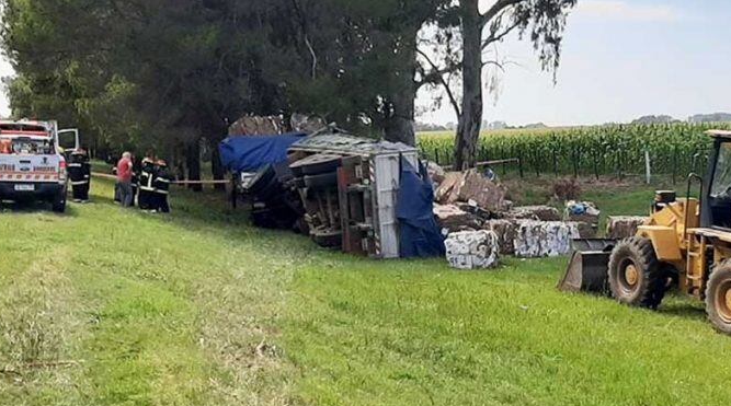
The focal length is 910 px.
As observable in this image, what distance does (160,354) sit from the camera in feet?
24.8

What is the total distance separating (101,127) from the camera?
31273 mm

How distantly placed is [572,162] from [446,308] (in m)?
29.3

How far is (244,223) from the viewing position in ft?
81.2

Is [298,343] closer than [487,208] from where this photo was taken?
Yes

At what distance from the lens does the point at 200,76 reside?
26858 millimetres

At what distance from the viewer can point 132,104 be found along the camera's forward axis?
27.3 meters

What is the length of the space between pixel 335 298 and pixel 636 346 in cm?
404

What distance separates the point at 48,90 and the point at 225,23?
18307 millimetres

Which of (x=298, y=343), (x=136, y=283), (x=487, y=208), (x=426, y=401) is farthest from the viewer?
(x=487, y=208)

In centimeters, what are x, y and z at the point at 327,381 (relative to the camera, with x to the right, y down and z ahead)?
(-32, 147, 756)

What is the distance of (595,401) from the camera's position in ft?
25.6

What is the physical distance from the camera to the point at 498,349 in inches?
374

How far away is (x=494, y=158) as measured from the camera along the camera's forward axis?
43744 millimetres

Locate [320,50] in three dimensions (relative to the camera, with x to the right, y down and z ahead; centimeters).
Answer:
(-137, -465, 2790)

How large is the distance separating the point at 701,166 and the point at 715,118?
90.8 feet

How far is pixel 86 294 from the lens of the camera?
32.4ft

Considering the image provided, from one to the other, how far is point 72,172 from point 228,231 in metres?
5.00

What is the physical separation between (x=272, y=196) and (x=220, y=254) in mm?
7603

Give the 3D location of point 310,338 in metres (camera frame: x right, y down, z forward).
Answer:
(-0.55, 1.37, 9.24)

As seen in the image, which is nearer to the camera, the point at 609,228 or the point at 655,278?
the point at 655,278

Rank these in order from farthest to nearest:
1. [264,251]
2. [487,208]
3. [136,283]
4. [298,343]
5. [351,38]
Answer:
[351,38] > [487,208] > [264,251] > [136,283] > [298,343]
